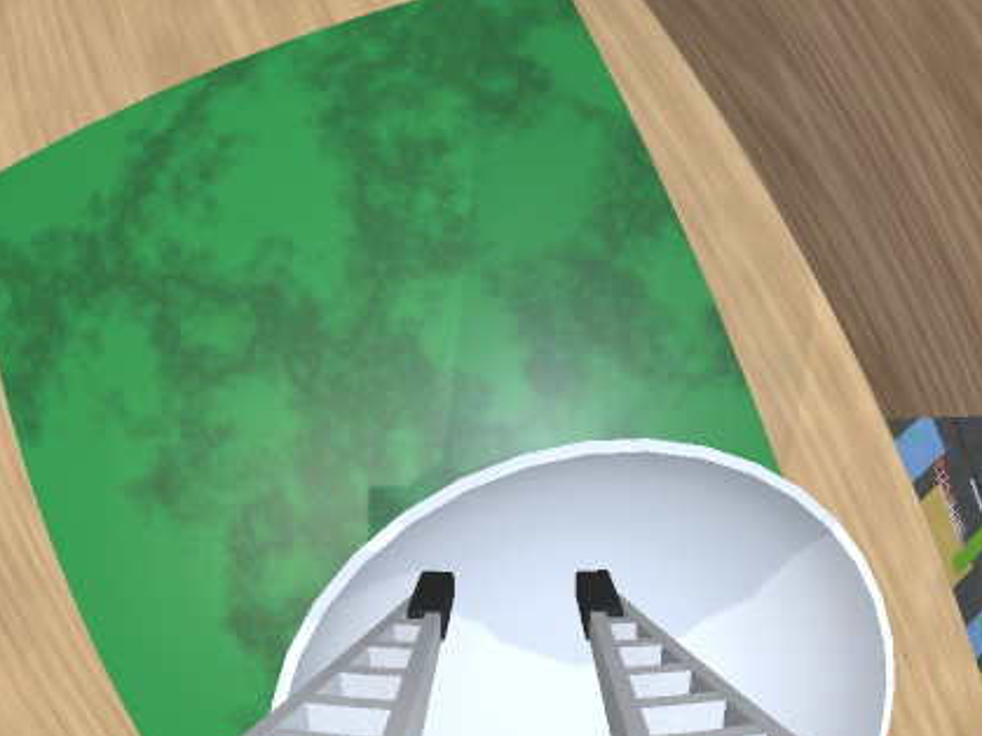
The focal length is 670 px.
Give the horizontal offset in the image from the fingertips to the bowl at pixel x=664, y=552. (in centimeters) -> 4.6 centimetres to the right
how far left or right do the fingers have to go to be in line with point x=701, y=165
(in centimeters) -> 6.7 centimetres to the right
you need to point at point x=5, y=373 - up or down in your camera picture? -> up
How far does the arm still need to advance before the fingertips are even with the bowl? (in centimeters) -> 4.7 centimetres
By how much should the gripper move forward to bring its tips level with point x=858, y=509? (in centimeters) -> 7.1 centimetres
What's the horizontal offset of point x=5, y=373 from the tool tip in this view? (in centimeters) -> 17.5 centimetres to the left
Find the left/right offset of point x=858, y=509 relative to the tips of the gripper. (in centimeters) -> 12.7 centimetres to the right
In the direction the gripper is pointing, how far off is point x=5, y=373? (in centimeters) -> 3.8 centimetres
